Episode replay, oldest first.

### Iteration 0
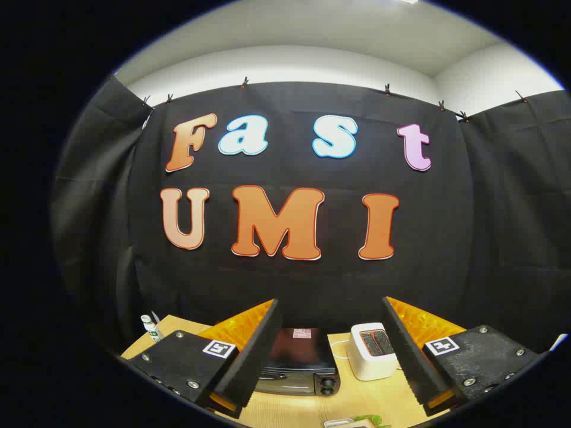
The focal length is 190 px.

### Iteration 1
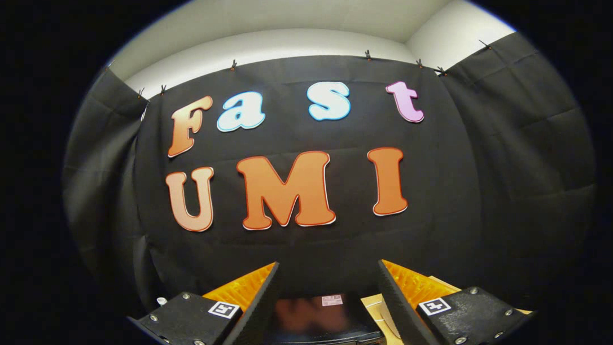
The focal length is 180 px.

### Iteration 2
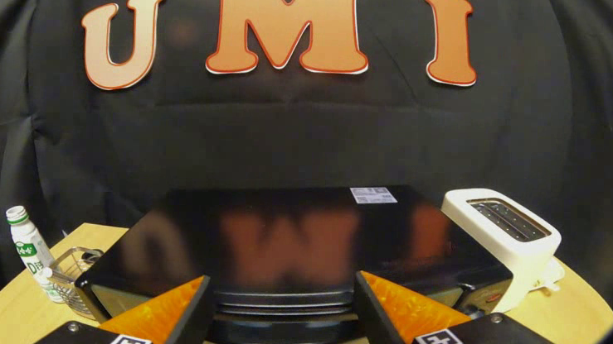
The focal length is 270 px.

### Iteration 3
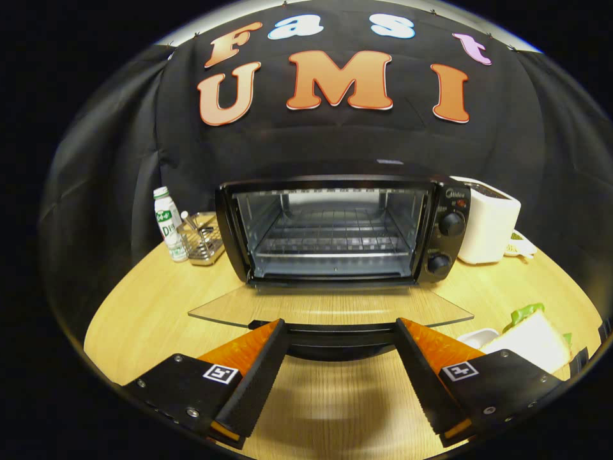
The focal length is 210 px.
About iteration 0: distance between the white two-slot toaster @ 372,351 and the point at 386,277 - 40.0 cm
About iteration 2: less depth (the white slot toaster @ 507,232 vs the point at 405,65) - The white slot toaster @ 507,232
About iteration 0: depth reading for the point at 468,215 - 64.6 cm
